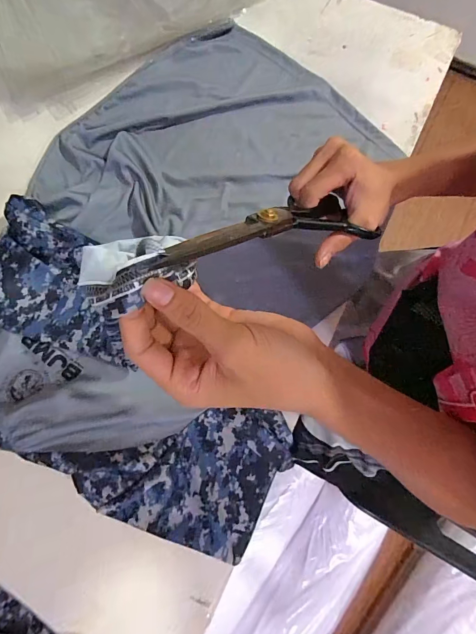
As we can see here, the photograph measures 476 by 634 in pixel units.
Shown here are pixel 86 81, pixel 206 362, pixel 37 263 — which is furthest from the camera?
pixel 86 81

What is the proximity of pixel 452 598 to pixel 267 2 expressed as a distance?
1.49 meters

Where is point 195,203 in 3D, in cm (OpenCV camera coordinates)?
(-5.9, -16.3, 46.5)

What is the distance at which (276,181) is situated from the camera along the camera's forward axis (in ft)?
1.52

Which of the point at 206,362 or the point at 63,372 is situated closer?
the point at 206,362

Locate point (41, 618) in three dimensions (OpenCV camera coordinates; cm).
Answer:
(-20.8, 31.6, 38.9)

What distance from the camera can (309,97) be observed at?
0.48 metres

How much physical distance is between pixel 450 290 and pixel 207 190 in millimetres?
328

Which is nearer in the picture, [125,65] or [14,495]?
[14,495]

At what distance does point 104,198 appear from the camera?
463 millimetres

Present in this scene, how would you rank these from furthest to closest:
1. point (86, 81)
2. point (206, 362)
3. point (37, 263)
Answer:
point (86, 81)
point (37, 263)
point (206, 362)

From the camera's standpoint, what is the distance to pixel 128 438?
1.332ft

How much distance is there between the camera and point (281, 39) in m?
0.50

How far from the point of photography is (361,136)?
0.47m

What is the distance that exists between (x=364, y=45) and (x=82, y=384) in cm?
64.0

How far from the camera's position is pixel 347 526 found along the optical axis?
1.06m

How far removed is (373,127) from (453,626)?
1.29m

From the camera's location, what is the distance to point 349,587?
3.571ft

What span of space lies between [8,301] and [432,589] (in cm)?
131.7

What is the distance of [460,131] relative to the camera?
1.47 m

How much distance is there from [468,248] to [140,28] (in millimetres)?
540

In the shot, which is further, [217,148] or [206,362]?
[217,148]

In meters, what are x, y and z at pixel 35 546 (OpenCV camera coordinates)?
(-0.222, 0.248, 0.396)
